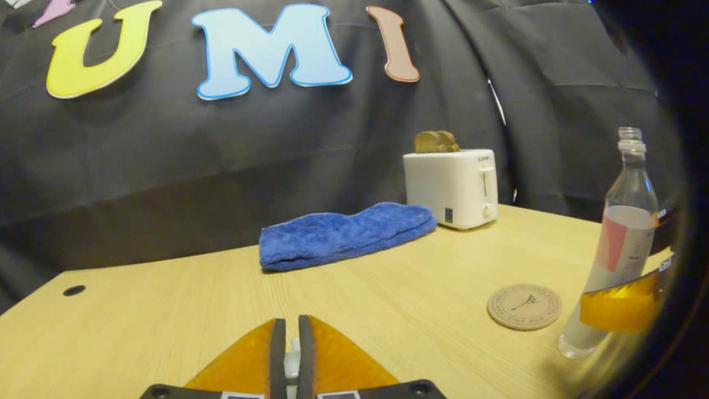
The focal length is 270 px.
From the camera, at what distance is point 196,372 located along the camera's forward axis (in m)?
0.167

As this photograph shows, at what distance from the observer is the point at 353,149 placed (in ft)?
2.107

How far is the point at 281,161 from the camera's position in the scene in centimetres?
57.3

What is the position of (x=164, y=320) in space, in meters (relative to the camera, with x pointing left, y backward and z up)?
(0.243, -0.250, -0.189)

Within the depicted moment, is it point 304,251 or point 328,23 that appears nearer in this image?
point 304,251

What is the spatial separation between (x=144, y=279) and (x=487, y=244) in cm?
66.4

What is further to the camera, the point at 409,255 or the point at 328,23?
the point at 328,23

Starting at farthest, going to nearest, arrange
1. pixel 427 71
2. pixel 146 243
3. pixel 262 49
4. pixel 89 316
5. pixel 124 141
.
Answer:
pixel 427 71 → pixel 262 49 → pixel 146 243 → pixel 124 141 → pixel 89 316

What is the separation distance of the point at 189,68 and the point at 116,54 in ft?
0.697

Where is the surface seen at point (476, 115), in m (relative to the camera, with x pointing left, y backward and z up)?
(-0.422, -0.779, 0.308)

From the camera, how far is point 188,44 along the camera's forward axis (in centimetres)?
44.5

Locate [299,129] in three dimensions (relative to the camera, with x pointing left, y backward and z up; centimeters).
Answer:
(12.0, -58.2, 18.5)

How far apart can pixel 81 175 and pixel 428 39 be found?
1.078m

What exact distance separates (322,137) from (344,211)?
0.210 meters

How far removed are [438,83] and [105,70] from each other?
91.6 centimetres

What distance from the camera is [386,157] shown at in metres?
0.683

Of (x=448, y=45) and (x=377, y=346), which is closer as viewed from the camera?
(x=377, y=346)

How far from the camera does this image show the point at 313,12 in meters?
0.560

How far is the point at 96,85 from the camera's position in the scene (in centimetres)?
32.9

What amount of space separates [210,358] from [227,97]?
22.35 inches

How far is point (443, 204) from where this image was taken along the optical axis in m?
0.540

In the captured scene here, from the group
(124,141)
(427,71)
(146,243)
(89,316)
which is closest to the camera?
(89,316)

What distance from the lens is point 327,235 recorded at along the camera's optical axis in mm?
514
